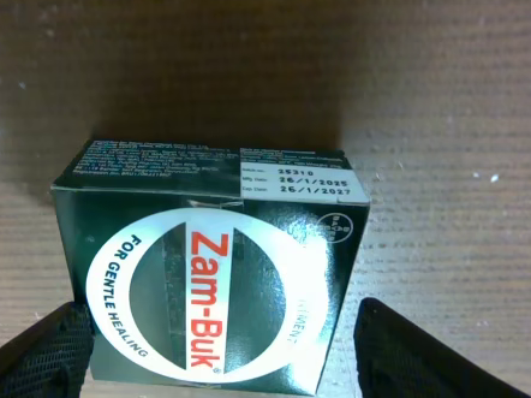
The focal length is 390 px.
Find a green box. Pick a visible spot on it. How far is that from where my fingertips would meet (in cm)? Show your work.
Where the fingertips would meet: at (209, 320), depth ≈ 9.5 cm
Green box: at (212, 233), depth ≈ 7.8 cm
Ahead = object depth - fingertip depth = 7.8 - 9.5 = -1.7 cm
Right of the fingertips ≈ 0.1 cm
Down from the fingertips ≈ -2.3 cm
Distance = √(ahead² + right² + down²) = √((-1.7)² + 0.1² + (-2.3)²) = 2.9 cm
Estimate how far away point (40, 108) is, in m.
0.09
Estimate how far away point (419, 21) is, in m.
0.08
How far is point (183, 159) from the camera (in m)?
0.09
